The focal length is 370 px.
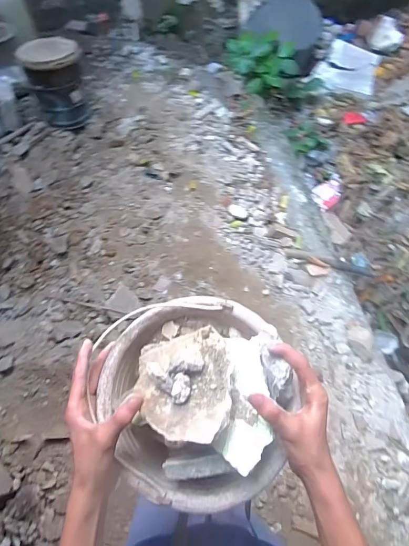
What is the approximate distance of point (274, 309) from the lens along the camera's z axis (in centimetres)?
161.2

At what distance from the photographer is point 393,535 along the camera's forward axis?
51.19 inches

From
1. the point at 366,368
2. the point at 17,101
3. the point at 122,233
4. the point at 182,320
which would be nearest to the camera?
the point at 182,320

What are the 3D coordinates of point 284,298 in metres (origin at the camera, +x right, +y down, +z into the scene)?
(0.356, 0.114, 1.636)

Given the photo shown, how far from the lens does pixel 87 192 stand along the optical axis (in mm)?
1867

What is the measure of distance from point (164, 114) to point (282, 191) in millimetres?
808

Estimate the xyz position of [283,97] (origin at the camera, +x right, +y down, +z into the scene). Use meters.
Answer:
(0.522, -1.157, 2.412)

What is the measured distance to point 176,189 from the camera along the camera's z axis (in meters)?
1.844

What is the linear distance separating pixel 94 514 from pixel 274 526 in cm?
115.6

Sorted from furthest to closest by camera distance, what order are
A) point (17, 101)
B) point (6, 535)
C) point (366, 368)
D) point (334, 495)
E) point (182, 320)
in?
point (17, 101), point (366, 368), point (6, 535), point (182, 320), point (334, 495)

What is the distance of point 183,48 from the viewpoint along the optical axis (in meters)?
2.424

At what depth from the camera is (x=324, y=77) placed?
2450 millimetres

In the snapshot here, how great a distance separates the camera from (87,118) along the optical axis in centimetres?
199.5

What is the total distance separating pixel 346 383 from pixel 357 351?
0.151 meters

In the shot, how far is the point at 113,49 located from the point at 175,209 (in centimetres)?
130.2

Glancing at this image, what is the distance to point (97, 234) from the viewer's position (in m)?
1.752

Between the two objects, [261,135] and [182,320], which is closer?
[182,320]

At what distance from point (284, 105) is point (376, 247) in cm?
111.7

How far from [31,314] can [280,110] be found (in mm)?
1934

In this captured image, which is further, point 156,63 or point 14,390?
point 156,63

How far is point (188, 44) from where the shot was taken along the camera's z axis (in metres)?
2.453

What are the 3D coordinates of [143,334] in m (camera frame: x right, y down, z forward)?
(-0.083, 0.083, 0.496)

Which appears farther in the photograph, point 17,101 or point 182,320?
point 17,101
